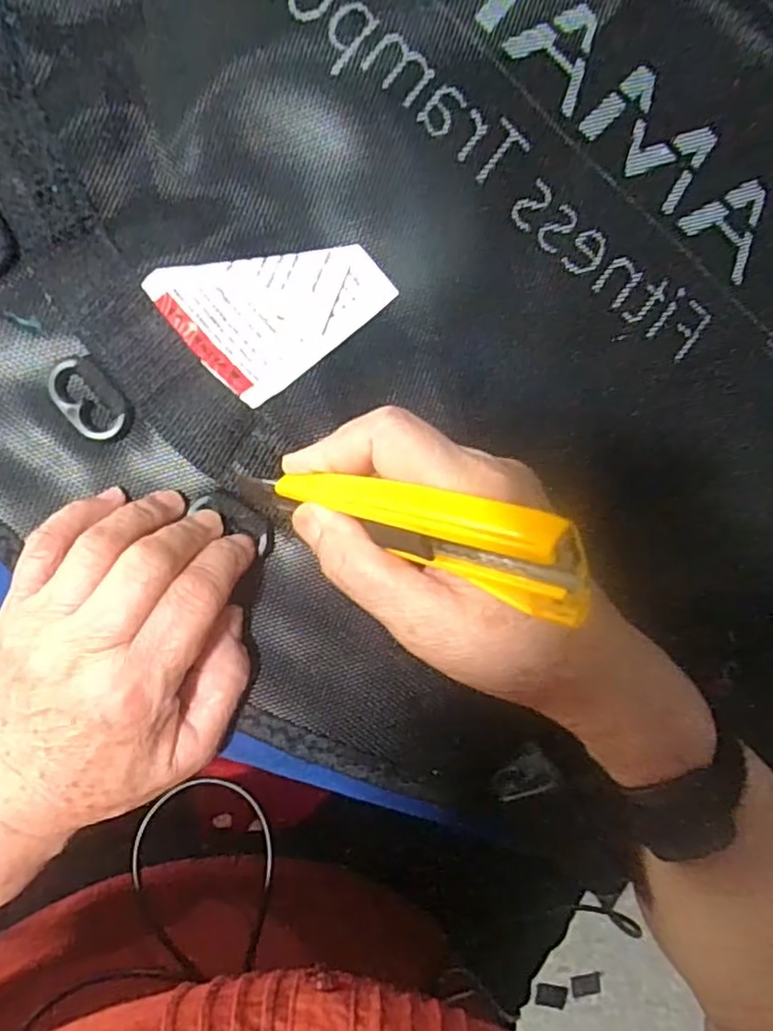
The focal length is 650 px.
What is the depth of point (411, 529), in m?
0.213
